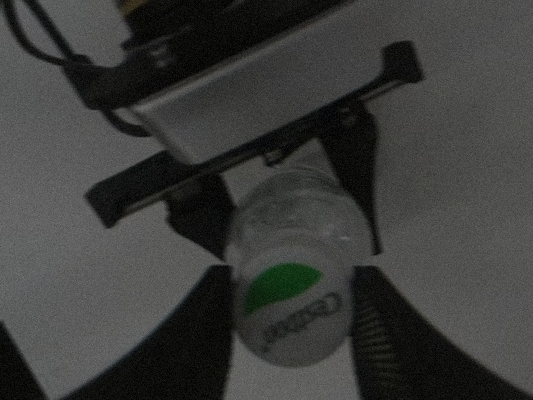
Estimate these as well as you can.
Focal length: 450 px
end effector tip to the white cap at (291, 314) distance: 0.011 m
